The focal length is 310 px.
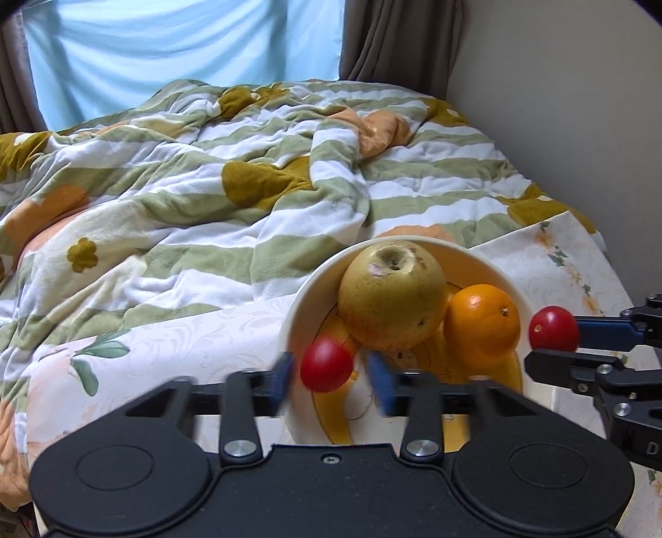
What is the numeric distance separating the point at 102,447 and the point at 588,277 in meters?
0.425

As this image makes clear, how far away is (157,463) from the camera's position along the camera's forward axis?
0.164 ft

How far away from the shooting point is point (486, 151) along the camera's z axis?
2.302ft

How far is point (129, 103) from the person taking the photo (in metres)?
0.876

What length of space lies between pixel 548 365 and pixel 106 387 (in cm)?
27.2

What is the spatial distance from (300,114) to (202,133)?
265 mm

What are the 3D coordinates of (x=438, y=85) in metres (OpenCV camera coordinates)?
(0.445, -0.846, 1.023)

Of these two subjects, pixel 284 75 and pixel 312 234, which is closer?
pixel 312 234

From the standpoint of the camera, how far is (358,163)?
2.044 feet

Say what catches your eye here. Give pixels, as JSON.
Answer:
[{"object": "small red tomato", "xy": [326, 363]}]

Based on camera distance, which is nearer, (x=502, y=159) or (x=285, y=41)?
(x=502, y=159)

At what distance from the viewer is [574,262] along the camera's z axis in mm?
285

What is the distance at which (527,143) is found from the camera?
2.519ft

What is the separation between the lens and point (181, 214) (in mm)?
491

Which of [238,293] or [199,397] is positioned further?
[238,293]

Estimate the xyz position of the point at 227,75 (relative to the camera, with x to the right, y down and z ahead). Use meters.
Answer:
(-0.416, -0.853, 0.970)

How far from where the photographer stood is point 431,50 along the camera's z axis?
0.926 metres

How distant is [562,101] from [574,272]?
713mm
